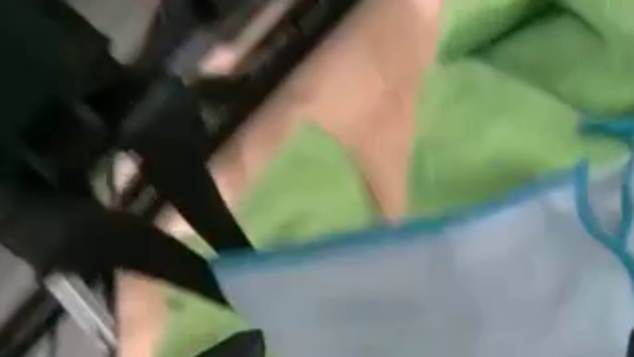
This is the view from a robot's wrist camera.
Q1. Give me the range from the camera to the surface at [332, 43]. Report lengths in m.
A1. Approx. 0.585 m

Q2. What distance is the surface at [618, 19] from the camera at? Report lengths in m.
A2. Approx. 0.296 m

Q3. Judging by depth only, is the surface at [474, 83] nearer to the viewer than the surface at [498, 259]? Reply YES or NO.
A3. NO

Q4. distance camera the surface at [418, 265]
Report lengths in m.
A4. Approx. 0.235 m

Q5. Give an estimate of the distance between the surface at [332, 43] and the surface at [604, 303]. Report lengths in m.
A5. Approx. 0.402 m

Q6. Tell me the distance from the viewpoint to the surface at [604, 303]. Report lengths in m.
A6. Approx. 0.230 m

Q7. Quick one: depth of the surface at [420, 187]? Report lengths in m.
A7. Approx. 0.362 m

